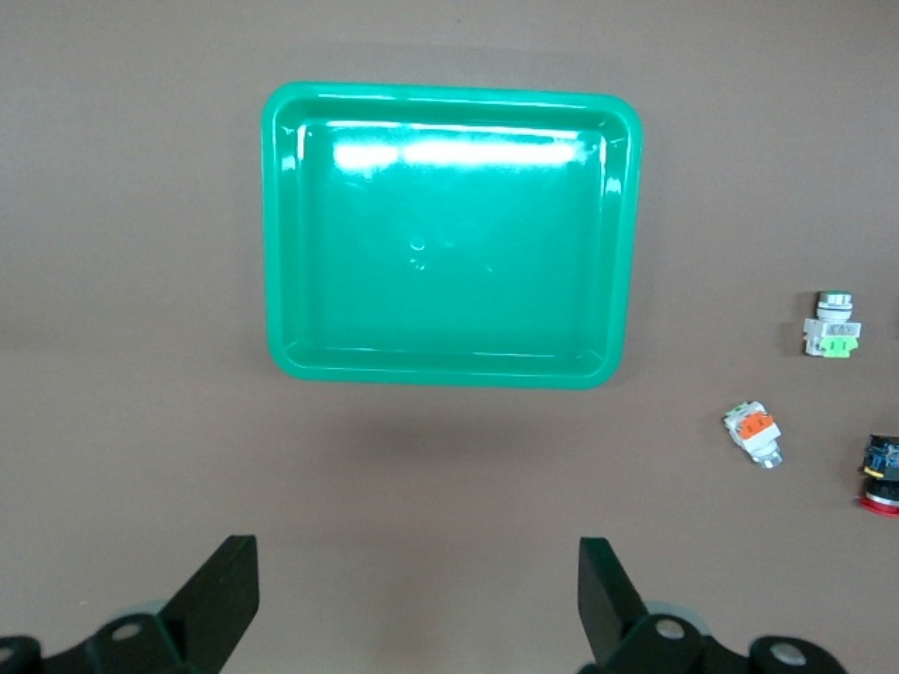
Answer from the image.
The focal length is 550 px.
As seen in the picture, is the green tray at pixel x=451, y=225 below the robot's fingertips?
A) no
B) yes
A

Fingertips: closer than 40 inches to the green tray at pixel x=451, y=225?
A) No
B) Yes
B

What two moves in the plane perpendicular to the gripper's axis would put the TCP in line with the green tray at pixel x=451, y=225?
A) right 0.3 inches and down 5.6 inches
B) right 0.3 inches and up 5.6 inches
B

